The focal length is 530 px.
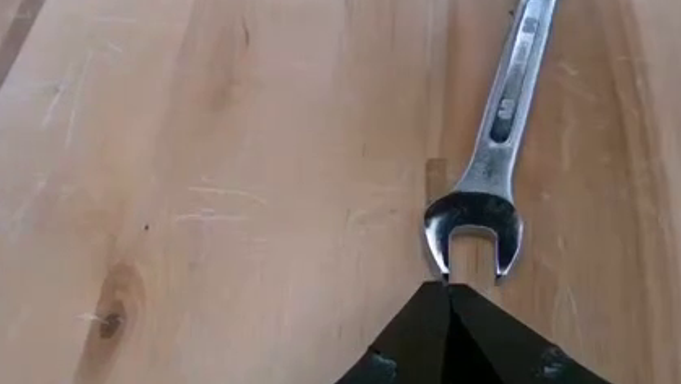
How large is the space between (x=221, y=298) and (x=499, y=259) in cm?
6.1

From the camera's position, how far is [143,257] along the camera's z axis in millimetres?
123

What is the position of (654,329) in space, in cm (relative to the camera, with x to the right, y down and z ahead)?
(6.5, 2.9, 10.1)

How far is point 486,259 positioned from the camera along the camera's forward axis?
0.114m

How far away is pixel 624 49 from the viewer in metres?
0.138

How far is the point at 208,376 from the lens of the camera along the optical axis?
0.108 metres

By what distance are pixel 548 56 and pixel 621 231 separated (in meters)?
0.054

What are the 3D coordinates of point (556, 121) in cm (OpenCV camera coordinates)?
(5.5, -1.8, 12.9)

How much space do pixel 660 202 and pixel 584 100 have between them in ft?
0.109

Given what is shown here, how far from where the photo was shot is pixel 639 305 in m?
0.104

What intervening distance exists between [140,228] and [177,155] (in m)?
0.021

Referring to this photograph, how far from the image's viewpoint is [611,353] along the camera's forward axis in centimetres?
10.0

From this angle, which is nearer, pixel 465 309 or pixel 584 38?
pixel 465 309

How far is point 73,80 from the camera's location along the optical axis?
0.513 feet

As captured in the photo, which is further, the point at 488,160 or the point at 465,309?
the point at 488,160

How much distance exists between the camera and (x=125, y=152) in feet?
0.464

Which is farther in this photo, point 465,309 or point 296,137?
point 296,137

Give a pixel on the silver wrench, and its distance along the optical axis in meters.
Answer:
(504, 101), 0.132 meters
